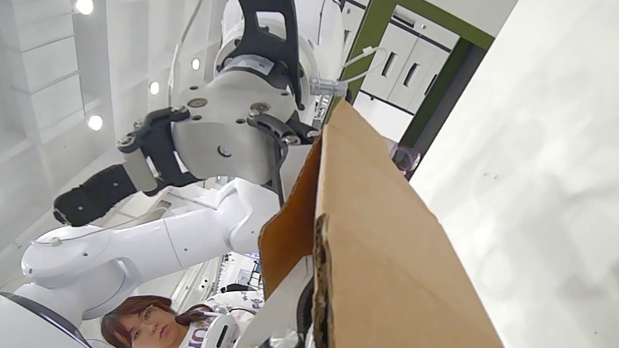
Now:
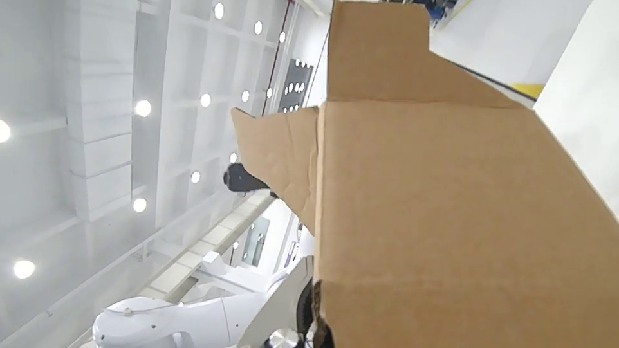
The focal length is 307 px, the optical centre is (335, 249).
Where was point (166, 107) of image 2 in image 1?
[112, 2]
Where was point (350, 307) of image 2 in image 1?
moved
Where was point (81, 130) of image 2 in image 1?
[16, 36]
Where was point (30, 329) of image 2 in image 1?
[1, 262]
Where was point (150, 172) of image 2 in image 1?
[102, 84]
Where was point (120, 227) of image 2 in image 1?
[77, 148]
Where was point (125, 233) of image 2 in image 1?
[85, 155]
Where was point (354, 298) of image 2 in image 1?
moved
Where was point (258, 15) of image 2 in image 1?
out of view
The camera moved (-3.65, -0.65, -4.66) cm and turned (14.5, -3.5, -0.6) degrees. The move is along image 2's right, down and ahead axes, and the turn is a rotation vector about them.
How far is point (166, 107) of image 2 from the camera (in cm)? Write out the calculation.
Same point in image 1: (112, 2)
Lens distortion: too large to triangulate
Estimated depth: about 457.3 cm
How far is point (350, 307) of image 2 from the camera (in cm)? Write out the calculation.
Same point in image 1: it moved, so can't triangulate
Estimated depth: about 6.3 cm
